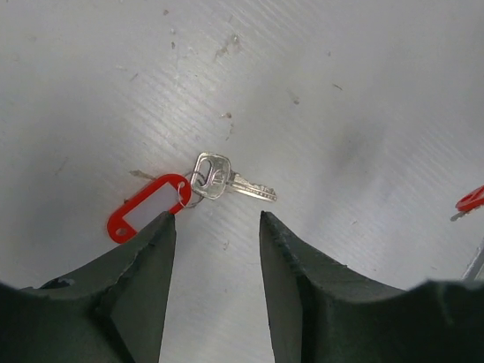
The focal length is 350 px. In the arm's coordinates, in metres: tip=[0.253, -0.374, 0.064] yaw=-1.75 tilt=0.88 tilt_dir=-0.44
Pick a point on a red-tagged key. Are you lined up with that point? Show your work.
Red-tagged key: at (158, 198)
Where the gripper would land if it went straight down: (196, 205)
Offset right in the image ≈ -0.021 m
Offset up in the image ≈ 0.004 m
Image right, in the arm's axes = (cos(yaw), sin(yaw)) = (cos(-1.75), sin(-1.75)) = (-0.178, -0.984)
Image up, in the arm's axes = (-sin(yaw), cos(yaw)) = (0.984, -0.178)
Move = offset right × image right + offset up × image up = -0.021 × (-0.178, -0.984) + 0.004 × (0.984, -0.178) = (0.008, 0.020) m
Target = tip + move = (0.253, -0.374) + (0.008, 0.020) = (0.261, -0.354) m
Length of the move = √(0.008² + 0.020²) = 0.022 m
Lined up (within 0.02 m)? 0.022 ≥ 0.02, so no
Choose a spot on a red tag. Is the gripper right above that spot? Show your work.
Red tag: at (470, 200)
Where the gripper would land if it went straight down: (196, 205)
Offset right in the image ≈ 0.204 m
Offset up in the image ≈ -0.003 m
Image right, in the arm's axes = (cos(yaw), sin(yaw)) = (cos(-1.75), sin(-1.75)) = (-0.178, -0.984)
Image up, in the arm's axes = (-sin(yaw), cos(yaw)) = (0.984, -0.178)
Move = offset right × image right + offset up × image up = 0.204 × (-0.178, -0.984) + (-0.003) × (0.984, -0.178) = (-0.039, -0.200) m
Target = tip + move = (0.253, -0.374) + (-0.039, -0.200) = (0.214, -0.574) m
Length of the move = √((-0.039)² + (-0.200)²) = 0.204 m
Lined up (within 0.02 m)? 0.204 ≥ 0.02, so no
